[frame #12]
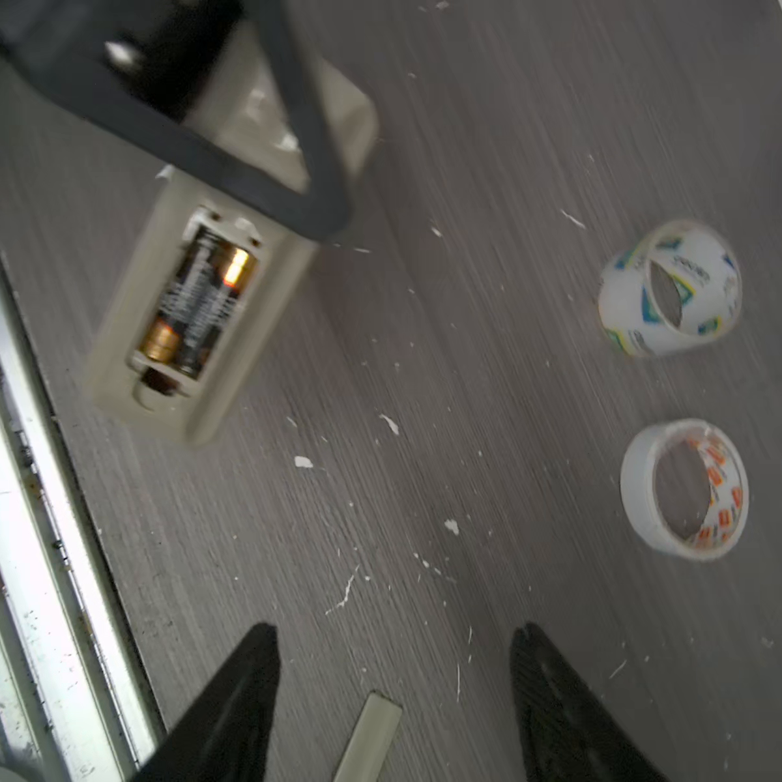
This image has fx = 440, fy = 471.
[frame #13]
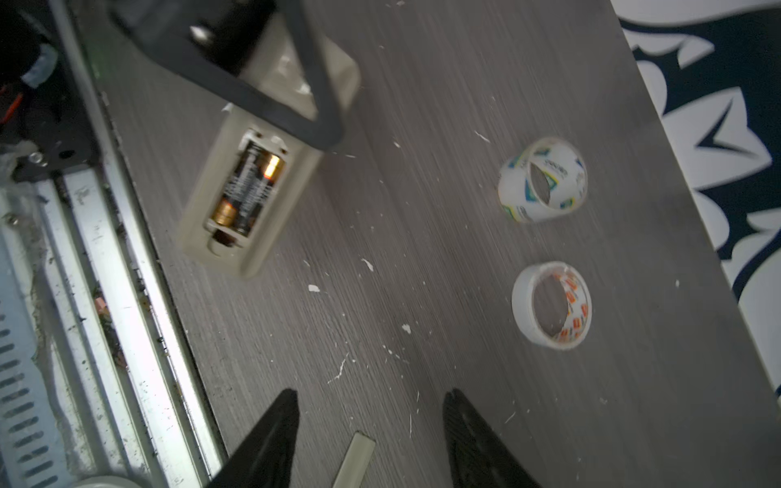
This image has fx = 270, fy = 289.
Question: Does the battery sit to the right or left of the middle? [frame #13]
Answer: left

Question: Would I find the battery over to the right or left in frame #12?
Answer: left

